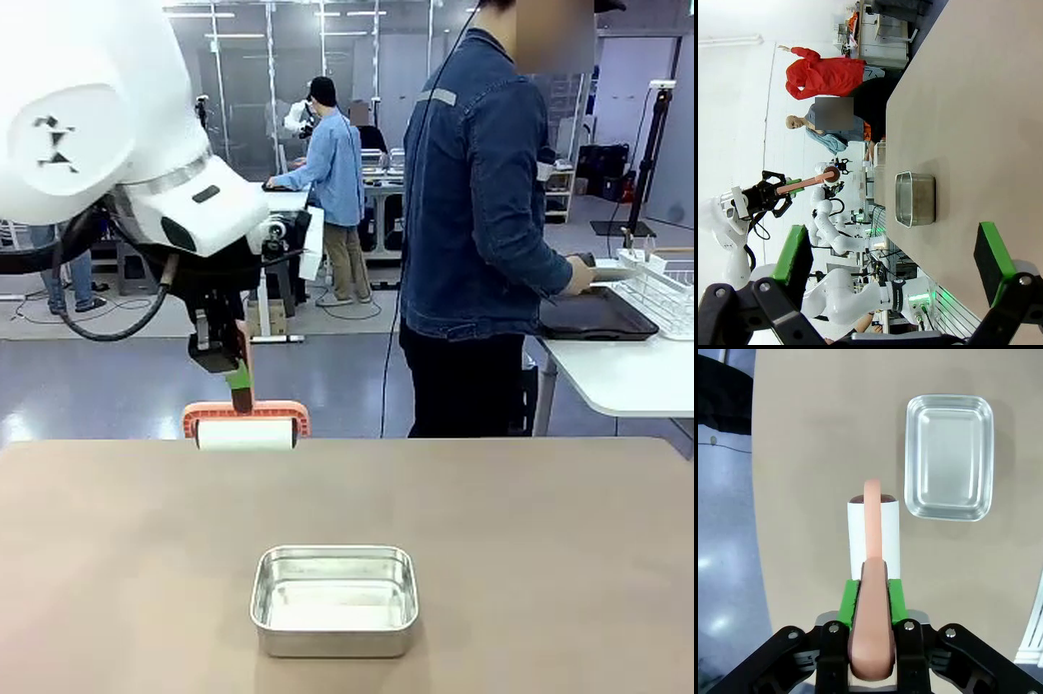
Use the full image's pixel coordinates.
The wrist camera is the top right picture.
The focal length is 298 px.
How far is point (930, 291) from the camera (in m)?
1.030
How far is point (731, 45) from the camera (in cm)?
435.5
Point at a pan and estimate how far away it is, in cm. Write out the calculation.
Location: (914, 198)
Endpoints: (915, 173), (915, 226)
Apparent size = 226 − 173 = 53 px
Actual size ≈ 11.2 cm
Depth = focal length × actual size / apparent size = 298 × 11.2 / 53 = 63.0 cm
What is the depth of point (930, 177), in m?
0.638
